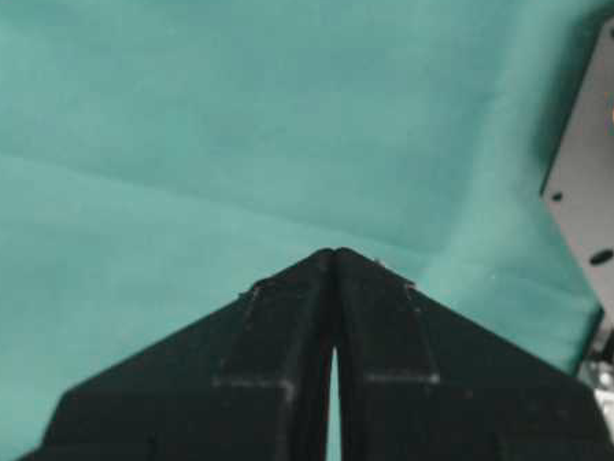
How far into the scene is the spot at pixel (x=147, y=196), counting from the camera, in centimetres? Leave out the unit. 41.3
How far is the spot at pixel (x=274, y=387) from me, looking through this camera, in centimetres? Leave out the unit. 9.2
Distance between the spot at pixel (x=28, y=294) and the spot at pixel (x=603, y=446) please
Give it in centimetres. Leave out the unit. 39.5
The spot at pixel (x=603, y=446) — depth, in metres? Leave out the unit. 0.078
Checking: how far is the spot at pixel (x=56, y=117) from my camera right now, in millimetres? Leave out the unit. 402
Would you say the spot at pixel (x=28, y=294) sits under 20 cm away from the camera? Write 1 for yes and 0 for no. 0
